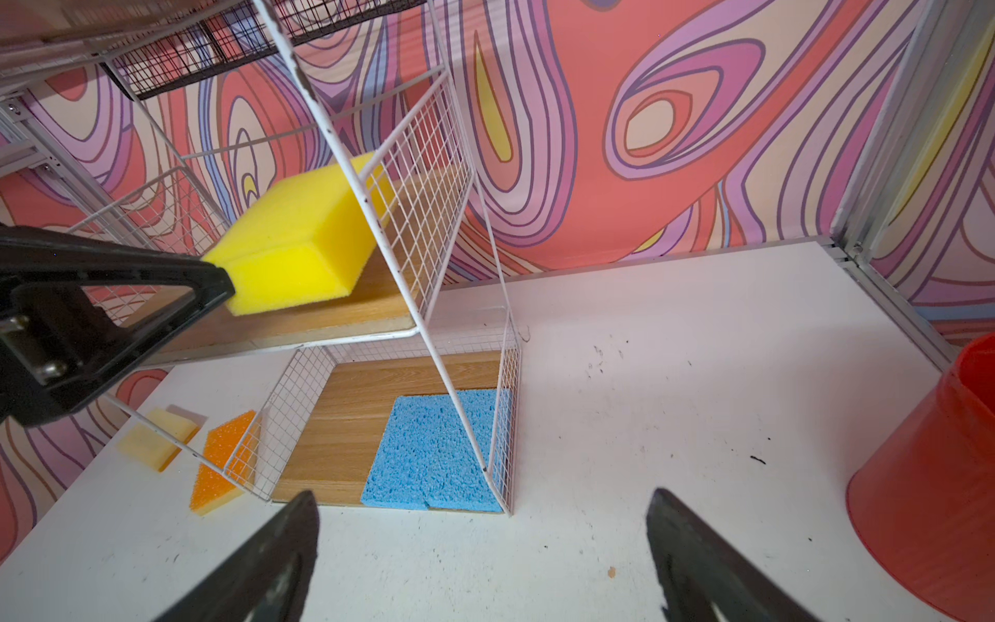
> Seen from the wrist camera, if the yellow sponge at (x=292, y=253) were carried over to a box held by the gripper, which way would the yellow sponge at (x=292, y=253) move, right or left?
right
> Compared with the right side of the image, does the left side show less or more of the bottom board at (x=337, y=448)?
more
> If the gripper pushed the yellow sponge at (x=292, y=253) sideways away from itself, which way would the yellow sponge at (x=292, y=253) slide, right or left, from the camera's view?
left
